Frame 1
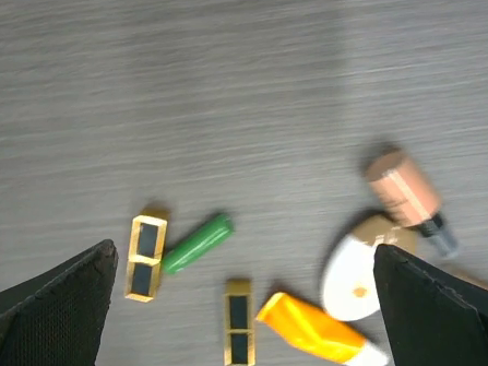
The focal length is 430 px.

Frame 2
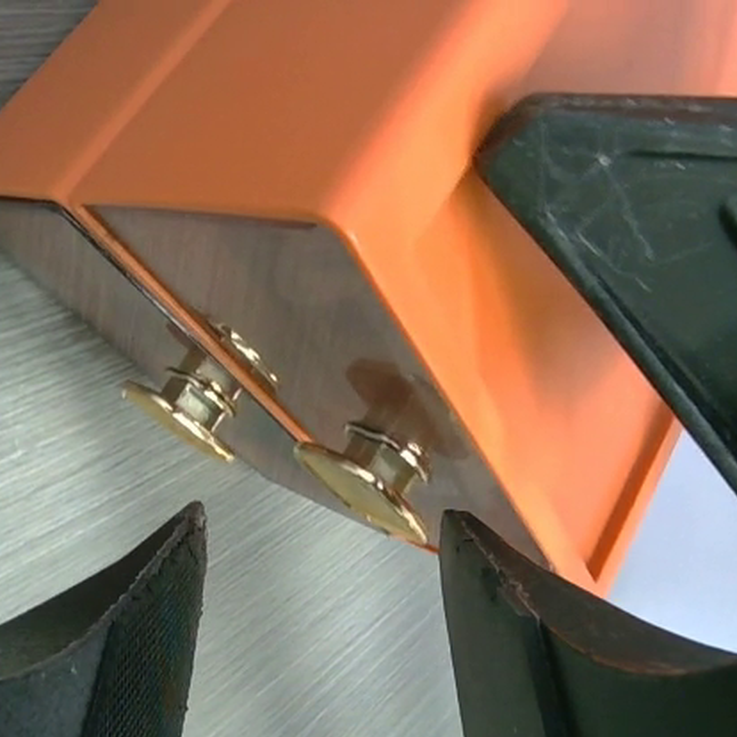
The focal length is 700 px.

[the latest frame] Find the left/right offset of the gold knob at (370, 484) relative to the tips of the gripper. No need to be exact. Right 1 centimetre
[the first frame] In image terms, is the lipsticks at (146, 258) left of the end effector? Yes
